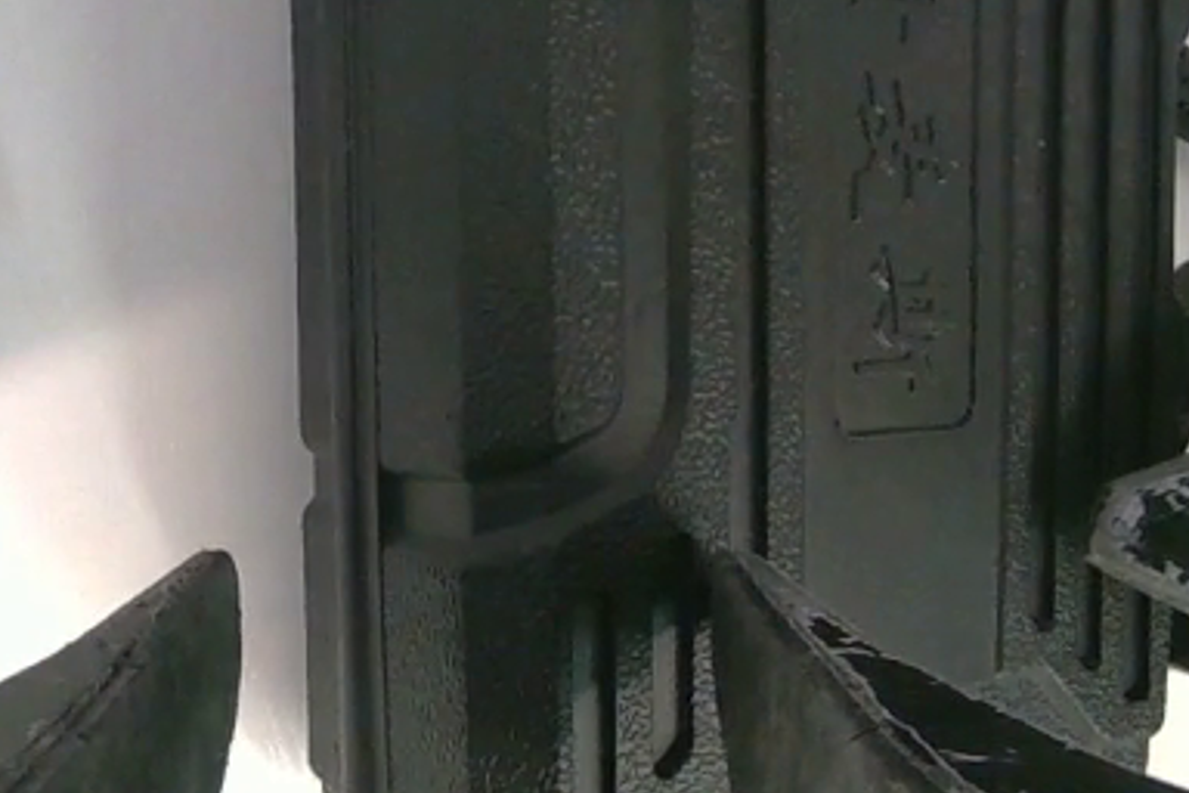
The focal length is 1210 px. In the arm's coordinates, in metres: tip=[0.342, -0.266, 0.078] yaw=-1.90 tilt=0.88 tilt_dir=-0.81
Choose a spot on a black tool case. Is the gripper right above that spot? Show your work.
Black tool case: pixel (738, 20)
Spot straight below the gripper: (471, 582)
Error right in the image ≈ 0.033 m
Error up in the image ≈ 0.070 m
Image right, in the arm's axes = (cos(yaw), sin(yaw)) = (cos(-1.90), sin(-1.90)) = (-0.323, -0.946)
Image up, in the arm's axes = (-sin(yaw), cos(yaw)) = (0.946, -0.323)
Move = error right × image right + error up × image up = 0.033 × (-0.323, -0.946) + 0.070 × (0.946, -0.323) = (0.056, -0.054) m
Goal = tip + move = (0.342, -0.266) + (0.056, -0.054) = (0.398, -0.320) m
Length of the move = √(0.056² + (-0.054)²) = 0.078 m
Lined up (within 0.02 m)? 0.078 ≥ 0.02, so no
